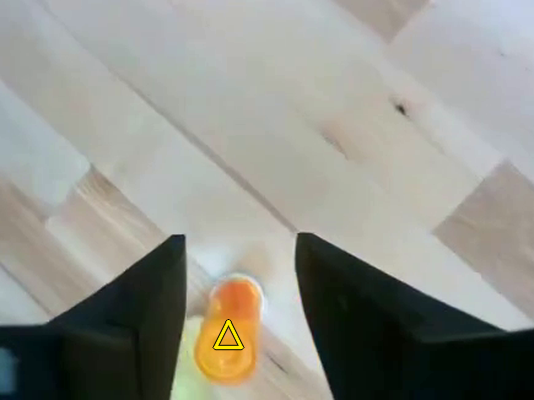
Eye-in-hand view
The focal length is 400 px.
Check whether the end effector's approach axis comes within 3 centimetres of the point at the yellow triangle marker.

no

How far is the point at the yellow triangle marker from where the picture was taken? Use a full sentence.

From where the picture was taken, the point at the yellow triangle marker is about 13.9 centimetres away.

